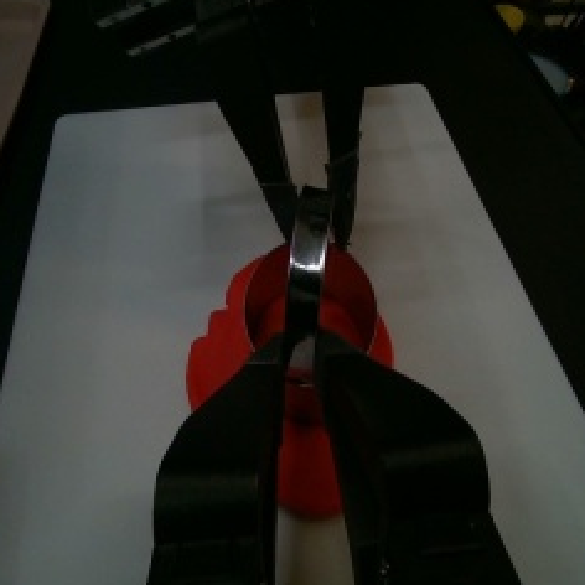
Query: Which would the camera see as farther away: pixel (x=13, y=271) or pixel (x=162, y=125)?
Result: It's pixel (x=162, y=125).
Query: I need to know which of pixel (x=107, y=283) and pixel (x=26, y=432) is farther from the camera.
Result: Pixel (x=107, y=283) is further away.
Query: Give me the depth of pixel (x=110, y=571).
Result: Depth: 14.4 centimeters.
Query: I want to know how far pixel (x=506, y=501) is from the camera.
Result: About 16.4 centimeters.
Query: Give me the depth of pixel (x=130, y=578).
Result: Its depth is about 14.4 centimeters.
Query: Give me the direct distance from pixel (x=26, y=432) to pixel (x=130, y=578).
Result: Straight line: 6.7 centimeters.
Query: If you stretched a string from pixel (x=13, y=271) straight to pixel (x=107, y=283), how long would it be?
Result: I'd say 5.1 centimeters.
